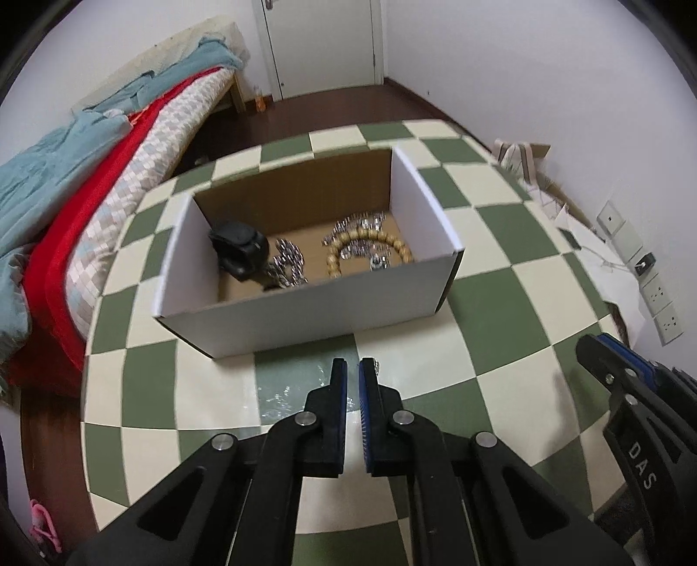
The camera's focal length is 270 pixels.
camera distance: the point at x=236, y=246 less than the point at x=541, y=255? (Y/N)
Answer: Y
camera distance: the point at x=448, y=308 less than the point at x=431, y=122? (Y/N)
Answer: Y
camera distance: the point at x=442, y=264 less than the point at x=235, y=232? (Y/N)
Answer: Y
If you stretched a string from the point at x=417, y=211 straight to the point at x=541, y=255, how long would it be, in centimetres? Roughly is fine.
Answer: 15
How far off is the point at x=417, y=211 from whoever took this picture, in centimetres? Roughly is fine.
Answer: 18
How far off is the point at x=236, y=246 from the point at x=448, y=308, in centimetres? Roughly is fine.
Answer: 16
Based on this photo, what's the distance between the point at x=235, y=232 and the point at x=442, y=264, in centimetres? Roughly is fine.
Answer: 14
